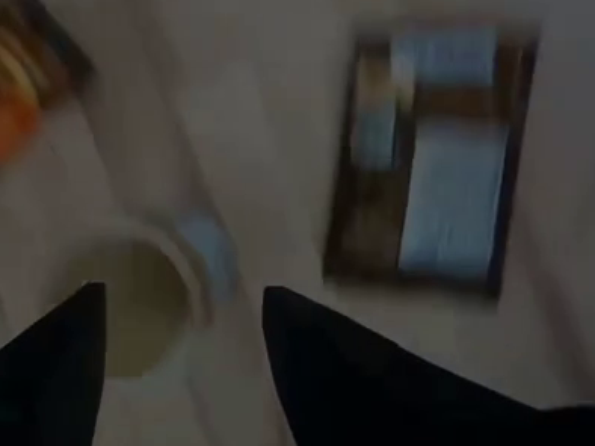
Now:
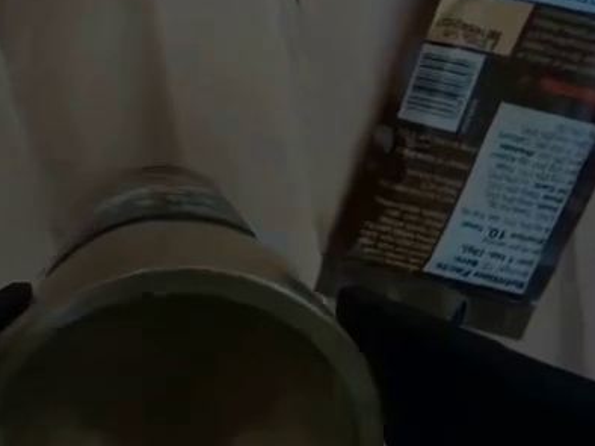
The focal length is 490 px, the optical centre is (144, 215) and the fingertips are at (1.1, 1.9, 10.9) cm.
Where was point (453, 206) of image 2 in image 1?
[404, 208]
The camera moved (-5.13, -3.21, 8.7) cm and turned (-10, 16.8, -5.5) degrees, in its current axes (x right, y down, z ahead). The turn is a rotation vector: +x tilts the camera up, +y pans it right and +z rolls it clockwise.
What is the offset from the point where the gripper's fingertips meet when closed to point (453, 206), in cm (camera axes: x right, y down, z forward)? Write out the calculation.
In image 1: (404, 208)
Lens distortion: small
Corrected for the turn = (404, 208) rotated by (10, -16.8, 5.5) degrees = (246, 142)
Disparity in x = 246 - 453 = -207 px
Pixels from centre = 246 - 144 = 102 px
Depth = (focal length * move right - pixels from centre * move ahead) / disparity = (490 * (-5.13) - 102 * 8.7) / (-207) = (-2513.7 - 887.4) / (-207) = -3401.1 / (-207) = 16.4 cm
Right of the camera: about 10.5 cm
Down from the camera: about -0.3 cm
From the fingertips = (right, down, depth) - fingertips = (10.5, -0.3, 16.4) - (1.1, 1.9, 10.9) = (9.4, -2.2, 5.5) cm
Would the fingertips close on that exact spot? no
